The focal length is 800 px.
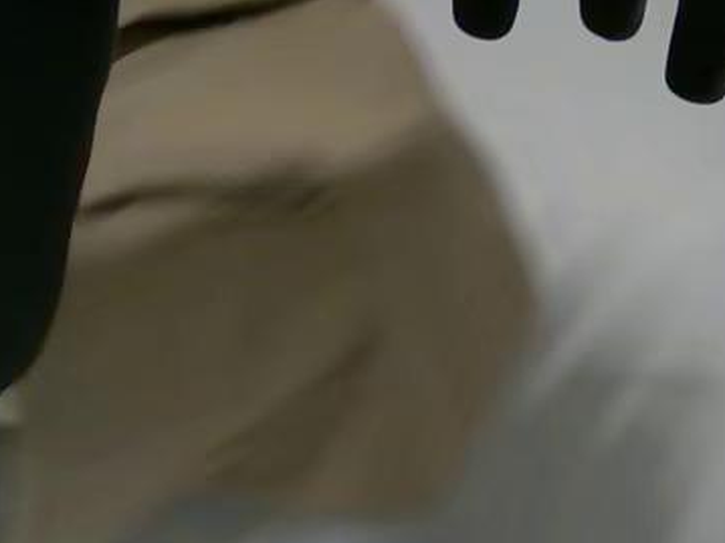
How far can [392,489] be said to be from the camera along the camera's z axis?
0.650ft

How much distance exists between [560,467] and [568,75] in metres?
0.244

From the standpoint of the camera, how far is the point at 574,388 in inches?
9.23

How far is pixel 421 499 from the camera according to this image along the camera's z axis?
0.199 metres

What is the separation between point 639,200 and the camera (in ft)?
1.042

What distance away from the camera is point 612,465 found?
8.44 inches

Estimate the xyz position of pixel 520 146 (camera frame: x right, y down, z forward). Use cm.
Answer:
(6.7, -5.3, 33.6)

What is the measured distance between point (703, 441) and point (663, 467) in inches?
0.75

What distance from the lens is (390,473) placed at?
0.652 ft

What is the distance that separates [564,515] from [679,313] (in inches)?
3.98

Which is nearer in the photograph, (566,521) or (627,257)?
(566,521)

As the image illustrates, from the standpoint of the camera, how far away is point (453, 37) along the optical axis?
410 mm

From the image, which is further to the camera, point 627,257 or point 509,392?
point 627,257

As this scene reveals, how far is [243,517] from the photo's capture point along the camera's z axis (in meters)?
0.192

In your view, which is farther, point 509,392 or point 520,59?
point 520,59

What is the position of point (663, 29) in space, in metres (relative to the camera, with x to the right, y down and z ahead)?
(0.181, -0.146, 0.468)

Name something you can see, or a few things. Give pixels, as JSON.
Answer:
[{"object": "tan cloth", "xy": [261, 319]}]
